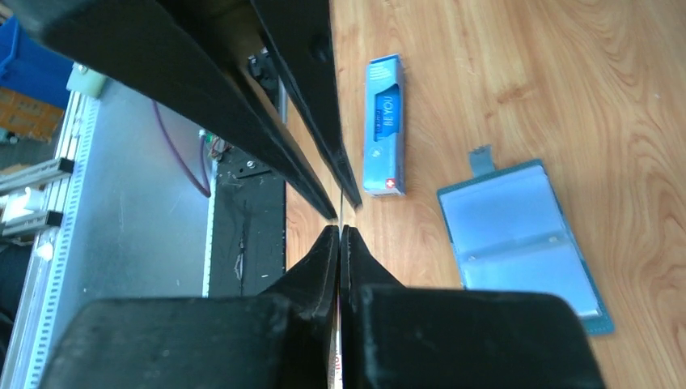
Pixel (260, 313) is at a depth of 3.3 cm.
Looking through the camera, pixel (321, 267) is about 9.7 cm away.
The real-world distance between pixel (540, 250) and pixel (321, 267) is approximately 27.8 cm.
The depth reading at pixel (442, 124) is 39.0 cm.
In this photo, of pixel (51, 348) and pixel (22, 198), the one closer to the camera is pixel (51, 348).
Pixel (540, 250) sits 30.4 cm from the camera.
